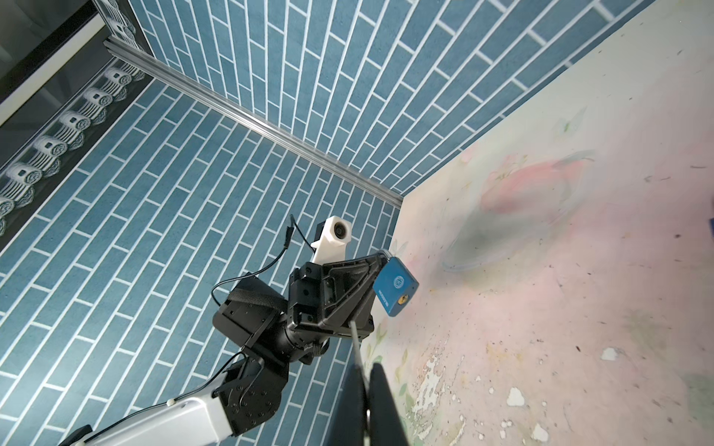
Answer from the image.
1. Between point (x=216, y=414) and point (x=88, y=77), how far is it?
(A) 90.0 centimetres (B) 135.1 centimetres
(A) 90.0 centimetres
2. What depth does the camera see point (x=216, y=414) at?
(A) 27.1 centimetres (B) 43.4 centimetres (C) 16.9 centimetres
(A) 27.1 centimetres
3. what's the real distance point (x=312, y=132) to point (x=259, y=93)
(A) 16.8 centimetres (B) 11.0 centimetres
(A) 16.8 centimetres
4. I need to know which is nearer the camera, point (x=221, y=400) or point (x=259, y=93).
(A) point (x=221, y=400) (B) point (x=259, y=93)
(A) point (x=221, y=400)
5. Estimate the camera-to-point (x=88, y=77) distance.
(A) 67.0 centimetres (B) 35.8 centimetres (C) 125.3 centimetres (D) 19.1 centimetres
(A) 67.0 centimetres
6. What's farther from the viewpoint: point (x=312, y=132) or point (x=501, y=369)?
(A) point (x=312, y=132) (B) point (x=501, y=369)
(A) point (x=312, y=132)
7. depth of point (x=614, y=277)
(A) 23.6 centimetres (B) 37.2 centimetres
(A) 23.6 centimetres
